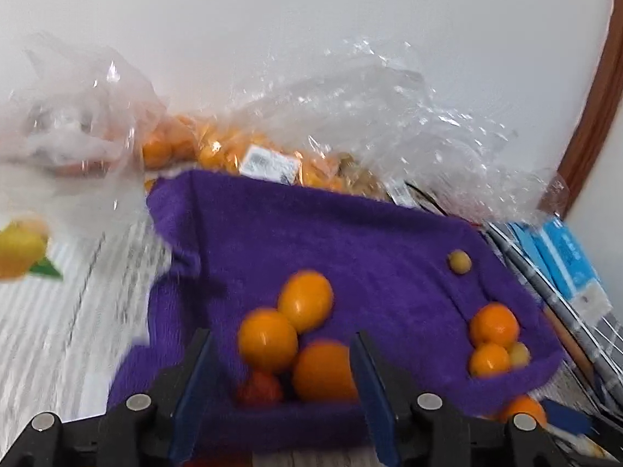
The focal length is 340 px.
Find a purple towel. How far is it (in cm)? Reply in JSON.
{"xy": [239, 234], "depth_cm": 26.8}
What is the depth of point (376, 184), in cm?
37.2
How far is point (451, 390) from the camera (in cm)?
16.0
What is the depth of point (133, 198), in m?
0.273
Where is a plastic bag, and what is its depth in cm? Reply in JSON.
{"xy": [75, 126], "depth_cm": 18.8}
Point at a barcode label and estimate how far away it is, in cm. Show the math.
Pixel: (260, 163)
Opposite edges: (243, 158), (296, 175)
Apparent size = √((296 - 243)² + (175 - 158)²) = 56 px
Physical size ≈ 5.9 cm
Depth = focal length · physical size / apparent size = 340 · 5.9 / 56 = 35.8 cm
